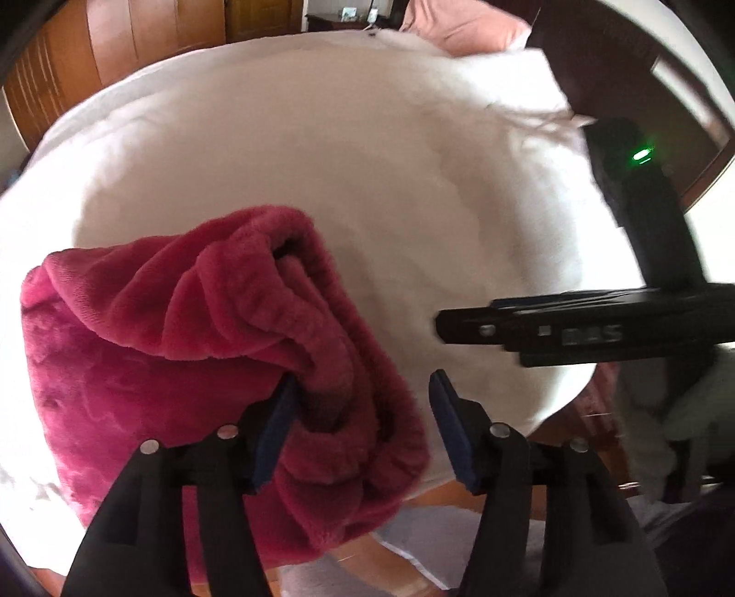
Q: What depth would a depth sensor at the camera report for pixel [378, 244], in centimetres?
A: 29.2 centimetres
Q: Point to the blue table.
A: not found
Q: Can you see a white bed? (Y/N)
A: Y
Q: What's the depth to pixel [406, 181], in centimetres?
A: 32.5 centimetres
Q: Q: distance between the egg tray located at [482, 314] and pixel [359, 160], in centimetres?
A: not in view
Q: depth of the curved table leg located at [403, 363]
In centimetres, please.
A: not in frame
